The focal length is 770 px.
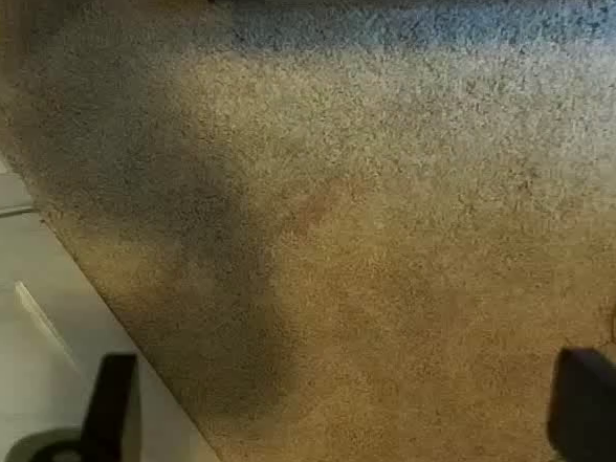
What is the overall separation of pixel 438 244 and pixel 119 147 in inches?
21.08

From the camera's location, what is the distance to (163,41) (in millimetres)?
1226

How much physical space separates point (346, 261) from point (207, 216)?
0.775 feet

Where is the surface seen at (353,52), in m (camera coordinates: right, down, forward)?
(0.064, -0.266, 1.199)

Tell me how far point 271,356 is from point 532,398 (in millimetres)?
412

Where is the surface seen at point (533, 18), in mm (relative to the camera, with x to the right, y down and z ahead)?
(313, -299, 1172)

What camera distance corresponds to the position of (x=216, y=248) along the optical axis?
1.265 m

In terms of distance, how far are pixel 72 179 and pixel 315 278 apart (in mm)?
442

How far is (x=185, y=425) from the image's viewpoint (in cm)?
127.5

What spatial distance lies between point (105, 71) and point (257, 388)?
582 millimetres

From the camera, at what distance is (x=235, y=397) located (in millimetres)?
1295

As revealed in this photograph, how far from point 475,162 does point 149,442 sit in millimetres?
641

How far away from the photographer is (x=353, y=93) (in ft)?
3.959

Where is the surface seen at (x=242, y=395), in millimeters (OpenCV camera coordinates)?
(-112, 281, 1293)

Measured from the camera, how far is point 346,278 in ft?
4.087

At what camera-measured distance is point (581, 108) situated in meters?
1.183

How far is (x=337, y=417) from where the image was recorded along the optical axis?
50.20 inches

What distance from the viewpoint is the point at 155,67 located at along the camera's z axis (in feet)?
4.046
